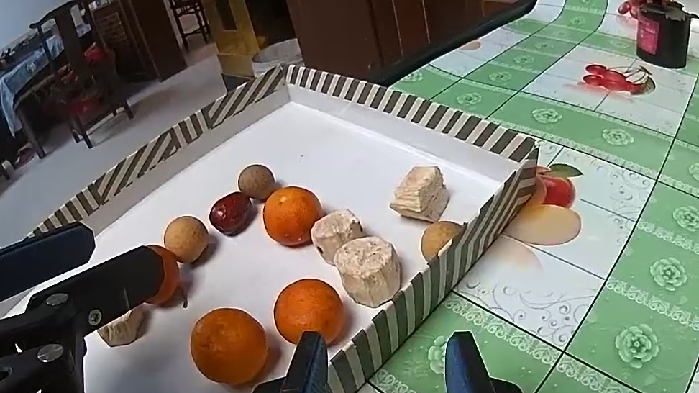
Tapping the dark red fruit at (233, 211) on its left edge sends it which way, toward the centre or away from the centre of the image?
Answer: toward the centre
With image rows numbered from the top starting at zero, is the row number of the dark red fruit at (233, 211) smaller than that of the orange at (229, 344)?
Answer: yes
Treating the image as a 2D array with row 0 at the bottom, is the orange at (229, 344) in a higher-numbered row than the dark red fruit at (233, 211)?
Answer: no
